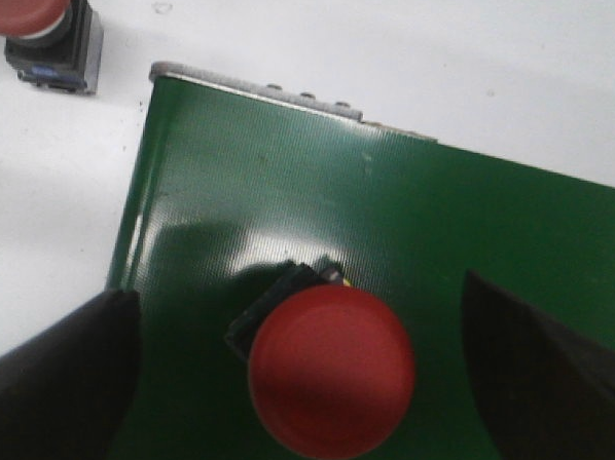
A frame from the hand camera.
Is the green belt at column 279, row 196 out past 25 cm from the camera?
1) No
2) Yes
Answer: 1) No
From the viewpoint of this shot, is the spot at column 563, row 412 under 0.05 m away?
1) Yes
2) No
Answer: 2) No
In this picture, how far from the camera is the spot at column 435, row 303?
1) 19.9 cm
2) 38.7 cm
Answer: 1) 19.9 cm
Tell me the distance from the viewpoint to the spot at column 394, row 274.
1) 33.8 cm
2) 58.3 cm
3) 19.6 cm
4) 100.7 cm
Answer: 3) 19.6 cm
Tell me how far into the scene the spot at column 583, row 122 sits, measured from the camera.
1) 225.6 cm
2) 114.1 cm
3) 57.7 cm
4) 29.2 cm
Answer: 4) 29.2 cm
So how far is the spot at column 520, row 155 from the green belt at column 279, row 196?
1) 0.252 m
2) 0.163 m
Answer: 2) 0.163 m
